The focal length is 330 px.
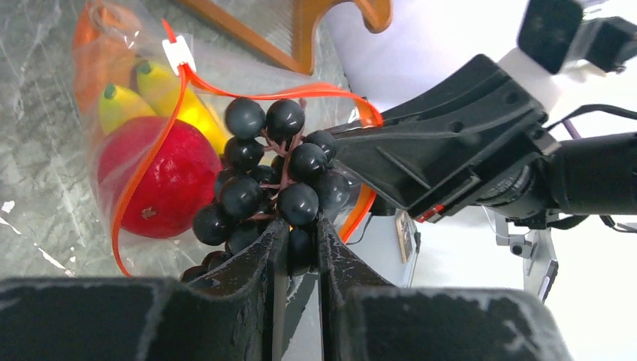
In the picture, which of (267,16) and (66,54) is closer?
(66,54)

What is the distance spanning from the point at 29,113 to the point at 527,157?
1.162 ft

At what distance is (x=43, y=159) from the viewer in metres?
0.25

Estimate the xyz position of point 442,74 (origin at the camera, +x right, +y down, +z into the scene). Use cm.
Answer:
(26.5, -23.1, 68.8)

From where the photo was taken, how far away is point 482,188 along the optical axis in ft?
0.66

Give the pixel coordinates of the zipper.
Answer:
[179,55]

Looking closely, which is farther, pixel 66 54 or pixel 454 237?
pixel 454 237

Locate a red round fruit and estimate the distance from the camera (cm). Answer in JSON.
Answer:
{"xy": [161, 181], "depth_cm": 19.5}

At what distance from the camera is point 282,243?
105 millimetres

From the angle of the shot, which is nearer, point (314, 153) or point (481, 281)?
point (314, 153)

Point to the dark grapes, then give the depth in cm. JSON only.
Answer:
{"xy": [279, 189], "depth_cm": 15.0}

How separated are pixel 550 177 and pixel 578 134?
0.51 m

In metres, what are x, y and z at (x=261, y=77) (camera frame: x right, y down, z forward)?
(-0.083, -0.154, 0.477)

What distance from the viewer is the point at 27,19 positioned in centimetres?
25.1

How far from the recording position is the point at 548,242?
2.321ft

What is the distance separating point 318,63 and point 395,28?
0.18m

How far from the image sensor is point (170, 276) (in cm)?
33.8

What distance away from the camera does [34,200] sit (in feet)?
0.81

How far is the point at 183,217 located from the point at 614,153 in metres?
0.28

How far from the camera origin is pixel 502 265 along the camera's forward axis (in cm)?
102.1
